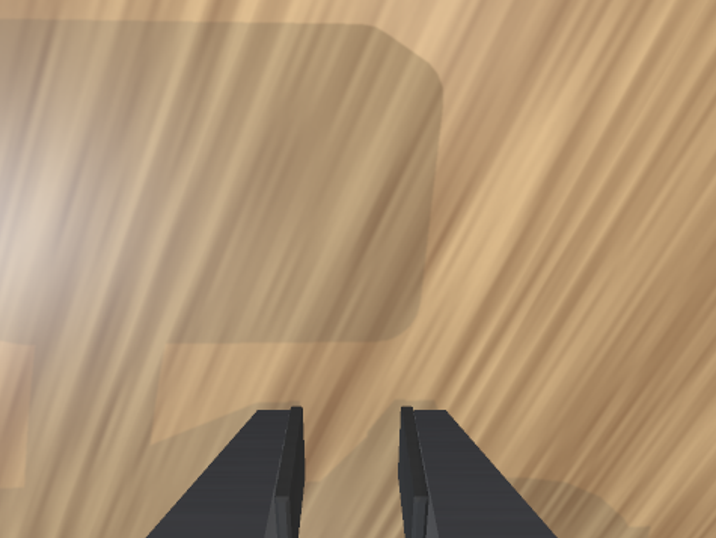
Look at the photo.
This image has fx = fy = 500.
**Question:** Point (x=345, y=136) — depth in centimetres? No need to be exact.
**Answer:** 6 centimetres.

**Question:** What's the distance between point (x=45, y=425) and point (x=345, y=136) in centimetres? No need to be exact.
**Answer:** 6 centimetres.

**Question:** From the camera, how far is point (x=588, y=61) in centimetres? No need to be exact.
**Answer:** 6 centimetres.

